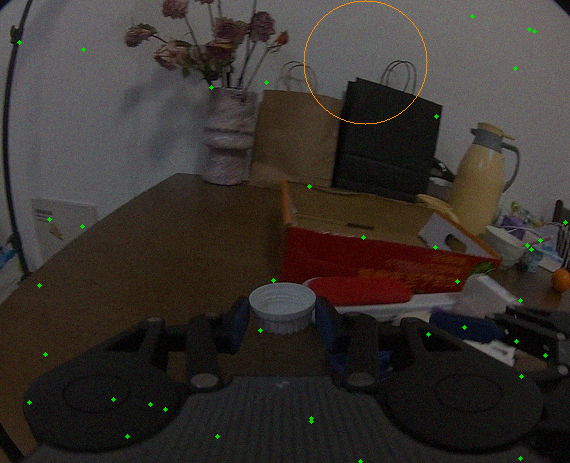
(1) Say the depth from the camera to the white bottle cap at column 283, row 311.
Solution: 138 millimetres.
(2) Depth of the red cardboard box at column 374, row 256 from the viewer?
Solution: 284 millimetres.
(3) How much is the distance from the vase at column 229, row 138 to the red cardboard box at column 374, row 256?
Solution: 453 millimetres.
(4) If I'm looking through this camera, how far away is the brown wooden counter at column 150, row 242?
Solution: 333 millimetres.
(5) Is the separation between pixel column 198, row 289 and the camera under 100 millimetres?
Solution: No.
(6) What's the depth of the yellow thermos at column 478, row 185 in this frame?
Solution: 506 millimetres.
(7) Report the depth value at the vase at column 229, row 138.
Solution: 582 millimetres.
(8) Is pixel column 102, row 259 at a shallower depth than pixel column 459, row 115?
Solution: Yes.
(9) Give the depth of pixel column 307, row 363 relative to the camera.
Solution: 199 millimetres.
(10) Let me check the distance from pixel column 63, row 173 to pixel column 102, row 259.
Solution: 793 millimetres.
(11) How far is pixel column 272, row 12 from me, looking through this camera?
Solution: 538 millimetres.
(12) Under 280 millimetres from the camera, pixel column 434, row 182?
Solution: No.
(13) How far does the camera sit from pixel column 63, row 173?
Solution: 717 millimetres.
